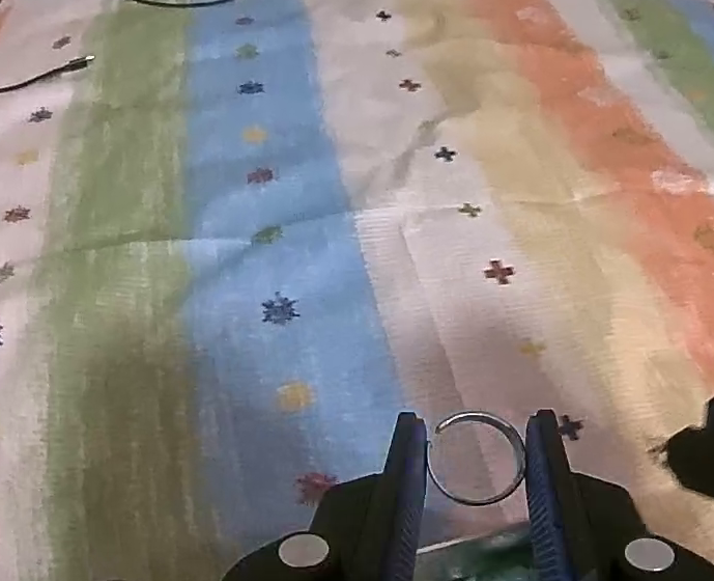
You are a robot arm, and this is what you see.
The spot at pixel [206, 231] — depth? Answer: About 41.9 cm.
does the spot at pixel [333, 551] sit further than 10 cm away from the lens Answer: No.
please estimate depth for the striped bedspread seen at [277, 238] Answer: About 41.8 cm.
